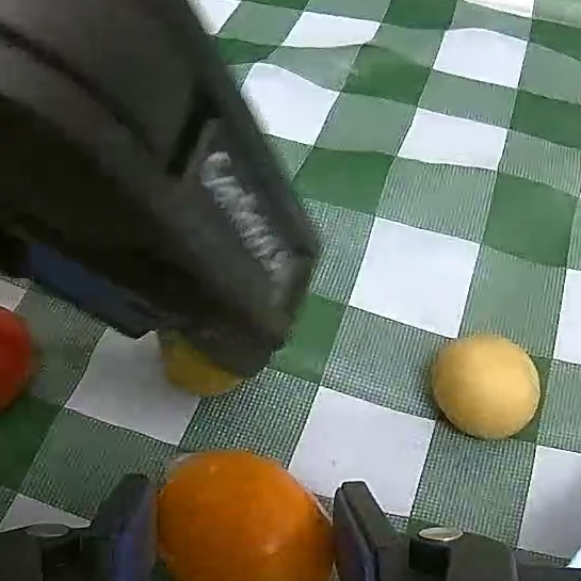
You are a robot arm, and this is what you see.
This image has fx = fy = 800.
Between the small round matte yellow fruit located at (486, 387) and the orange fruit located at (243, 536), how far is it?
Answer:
8.8 cm
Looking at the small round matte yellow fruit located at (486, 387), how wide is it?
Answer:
2.8 cm
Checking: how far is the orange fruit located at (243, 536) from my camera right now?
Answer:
13.1 cm
